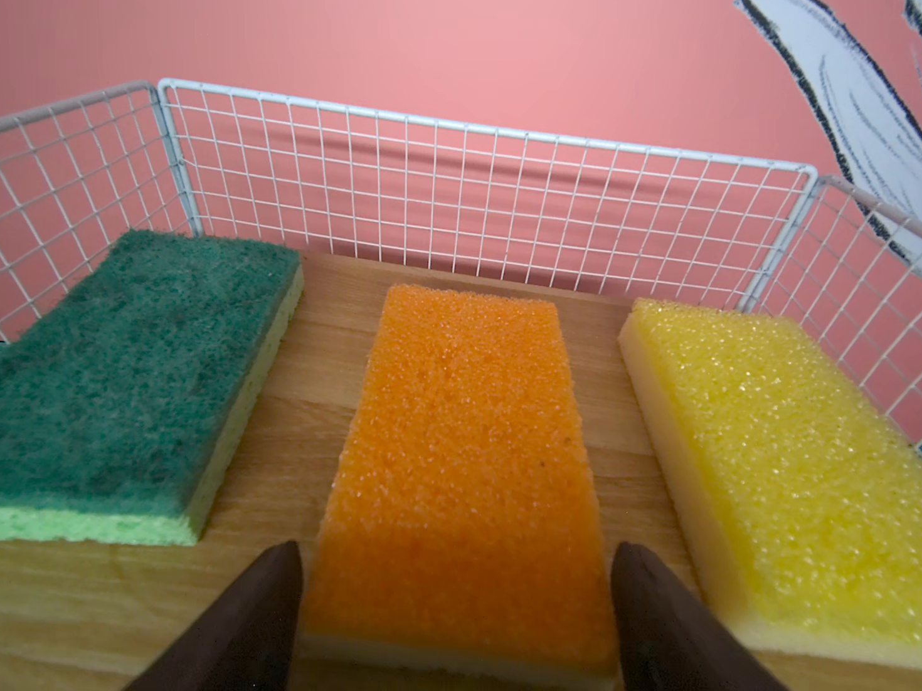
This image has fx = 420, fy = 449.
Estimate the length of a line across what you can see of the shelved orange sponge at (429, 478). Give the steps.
True span ≈ 6.5 cm
Opposite edges: (338, 467), (597, 500)
Span in pixels = √((597 − 338)² + (500 − 467)²) = 261 px
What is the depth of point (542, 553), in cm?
9.5
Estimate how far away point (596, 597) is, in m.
0.089
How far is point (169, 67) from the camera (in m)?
0.297
